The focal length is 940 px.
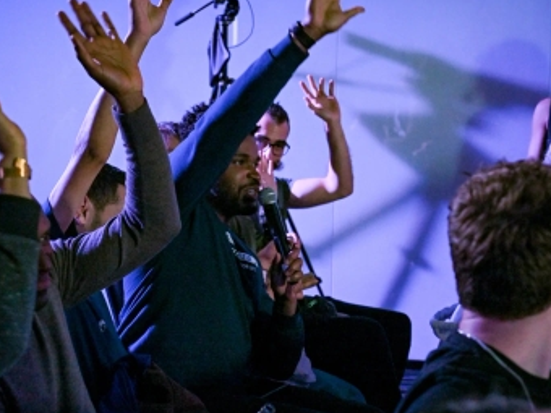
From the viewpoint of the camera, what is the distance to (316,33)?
2.25 metres

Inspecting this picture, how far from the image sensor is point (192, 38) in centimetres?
486

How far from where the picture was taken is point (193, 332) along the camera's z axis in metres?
2.29

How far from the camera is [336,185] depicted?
12.8 feet

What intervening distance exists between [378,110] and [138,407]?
3175 millimetres

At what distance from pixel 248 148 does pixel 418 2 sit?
2.37m

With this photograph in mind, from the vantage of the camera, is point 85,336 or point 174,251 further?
point 174,251

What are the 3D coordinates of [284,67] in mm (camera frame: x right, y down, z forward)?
(19, -317, 2161)

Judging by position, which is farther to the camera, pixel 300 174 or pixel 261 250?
pixel 300 174

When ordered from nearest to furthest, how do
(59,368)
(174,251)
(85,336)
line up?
(59,368) < (85,336) < (174,251)

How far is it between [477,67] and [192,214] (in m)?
2.71

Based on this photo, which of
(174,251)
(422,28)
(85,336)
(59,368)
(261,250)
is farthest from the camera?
(422,28)

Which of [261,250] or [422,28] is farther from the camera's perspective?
[422,28]

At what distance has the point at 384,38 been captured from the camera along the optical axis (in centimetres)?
477

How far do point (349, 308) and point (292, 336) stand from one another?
1.01 m

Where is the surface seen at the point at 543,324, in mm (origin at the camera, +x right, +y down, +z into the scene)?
(388, 172, 1375)

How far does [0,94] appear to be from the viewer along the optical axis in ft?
15.9

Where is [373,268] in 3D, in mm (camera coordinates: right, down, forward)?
(500, 316, 4829)

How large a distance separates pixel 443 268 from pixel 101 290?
302 centimetres

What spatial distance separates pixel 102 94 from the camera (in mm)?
2190

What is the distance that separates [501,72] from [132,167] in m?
3.22

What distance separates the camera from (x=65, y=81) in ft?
15.9

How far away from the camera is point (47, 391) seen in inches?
62.7
